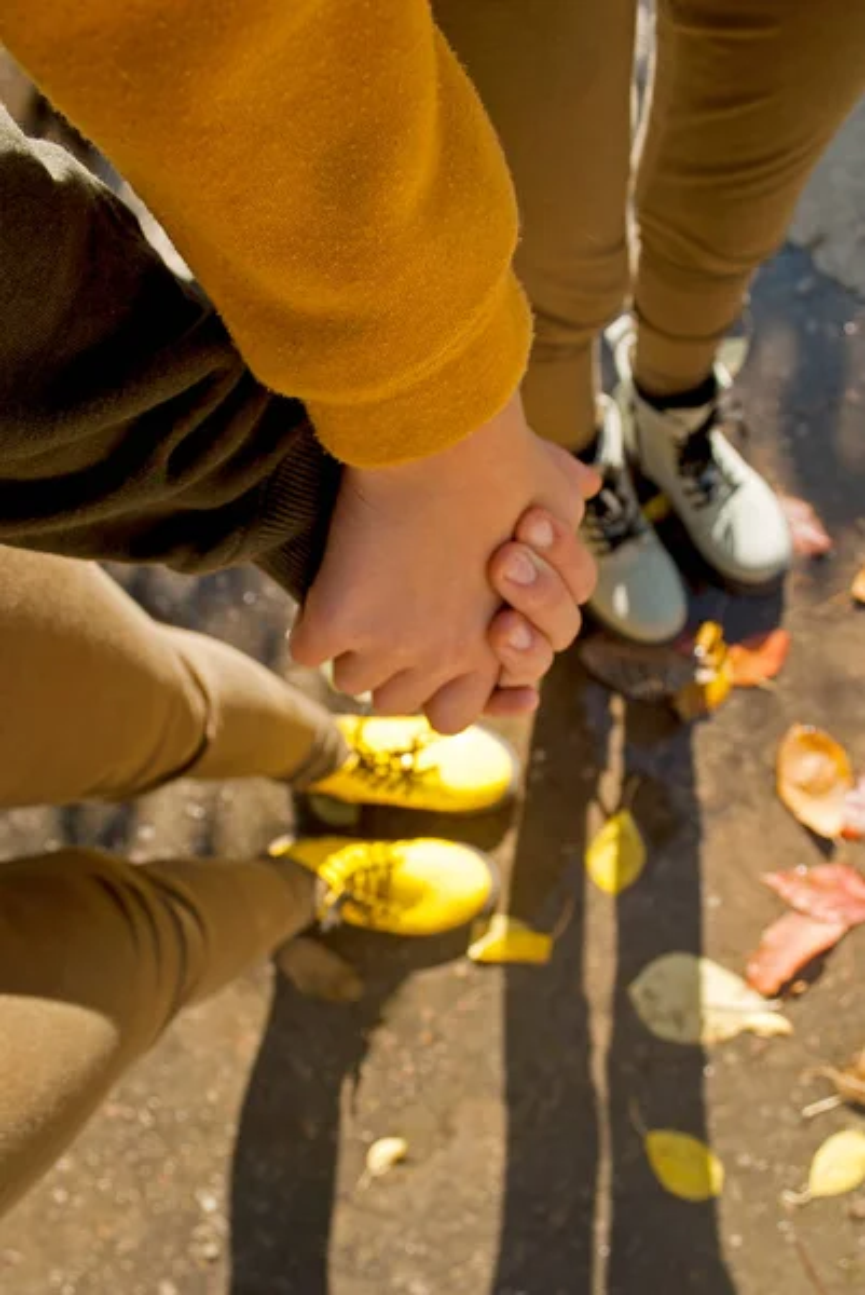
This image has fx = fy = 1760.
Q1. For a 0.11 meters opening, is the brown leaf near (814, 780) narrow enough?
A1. yes

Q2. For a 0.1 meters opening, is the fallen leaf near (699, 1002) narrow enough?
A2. yes

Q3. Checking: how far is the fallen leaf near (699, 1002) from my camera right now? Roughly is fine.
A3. The fallen leaf near (699, 1002) has a depth from the camera of 1.3 meters.

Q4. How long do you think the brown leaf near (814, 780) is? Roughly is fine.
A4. Measured along its longest side, the brown leaf near (814, 780) is about 0.1 meters.

